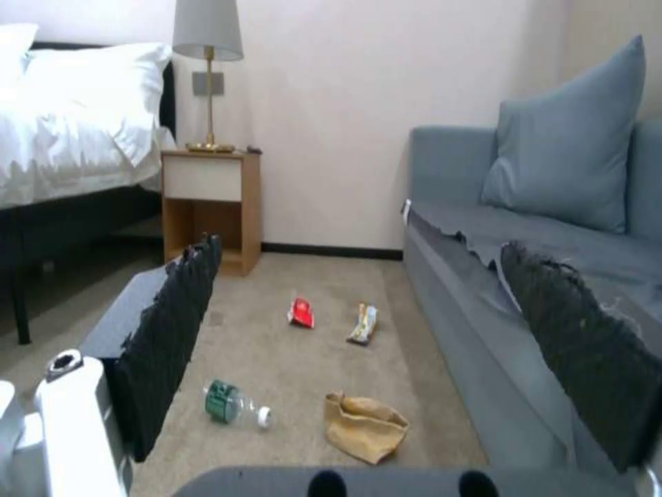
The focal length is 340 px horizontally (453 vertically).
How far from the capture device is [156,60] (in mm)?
1767

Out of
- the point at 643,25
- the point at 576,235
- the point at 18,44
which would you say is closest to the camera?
the point at 576,235

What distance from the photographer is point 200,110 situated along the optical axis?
190.9 cm

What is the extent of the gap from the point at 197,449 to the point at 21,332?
0.75 m

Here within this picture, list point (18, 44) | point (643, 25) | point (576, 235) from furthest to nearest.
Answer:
point (18, 44)
point (643, 25)
point (576, 235)

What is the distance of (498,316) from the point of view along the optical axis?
2.082 ft

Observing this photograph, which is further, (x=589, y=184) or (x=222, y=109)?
(x=222, y=109)

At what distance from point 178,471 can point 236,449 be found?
4.57 inches

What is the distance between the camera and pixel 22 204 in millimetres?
927

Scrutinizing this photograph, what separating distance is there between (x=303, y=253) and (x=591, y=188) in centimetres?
139.3

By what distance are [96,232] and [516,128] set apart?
5.985ft

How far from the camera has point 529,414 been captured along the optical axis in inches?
21.42

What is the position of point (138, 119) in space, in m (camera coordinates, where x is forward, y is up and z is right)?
(1.359, 0.400, -0.784)

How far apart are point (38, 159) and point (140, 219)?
64.8cm

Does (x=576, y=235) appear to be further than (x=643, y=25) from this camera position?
No

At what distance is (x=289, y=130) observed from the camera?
191.7 centimetres

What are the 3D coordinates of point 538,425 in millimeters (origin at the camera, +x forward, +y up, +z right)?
(518, -204, 323)

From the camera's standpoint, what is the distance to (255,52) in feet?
6.12

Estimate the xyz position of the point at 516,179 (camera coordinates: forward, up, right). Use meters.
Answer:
(1.465, 0.233, 0.814)

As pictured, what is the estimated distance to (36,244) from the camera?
3.373 ft

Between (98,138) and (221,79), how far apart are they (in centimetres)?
82.1

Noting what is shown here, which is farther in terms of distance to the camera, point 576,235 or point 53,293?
point 53,293

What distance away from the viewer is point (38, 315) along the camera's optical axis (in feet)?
3.94
